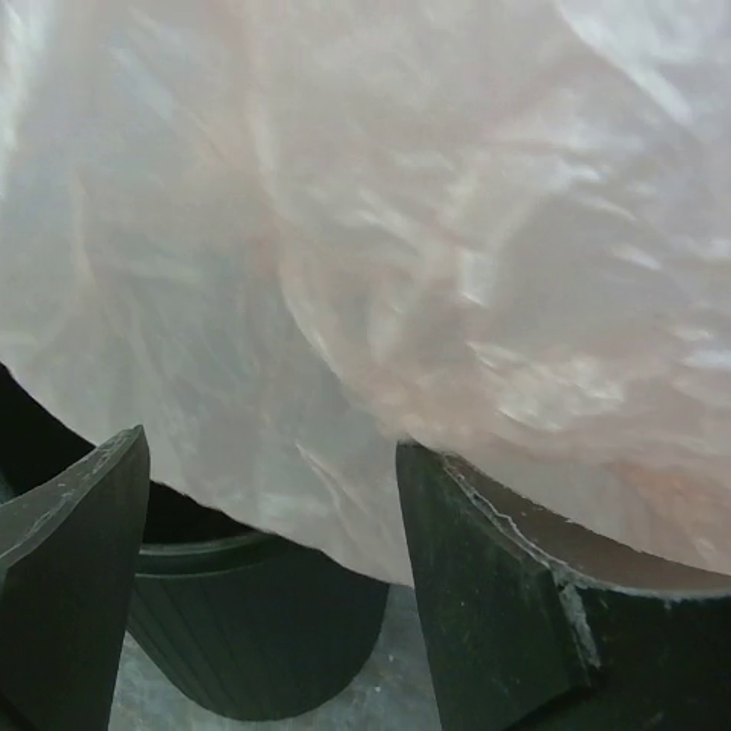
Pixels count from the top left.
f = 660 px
<question>how much do we shift the wrist sideways to center the fingers on the bag at 430,229</question>
<answer>right 3.1 cm</answer>
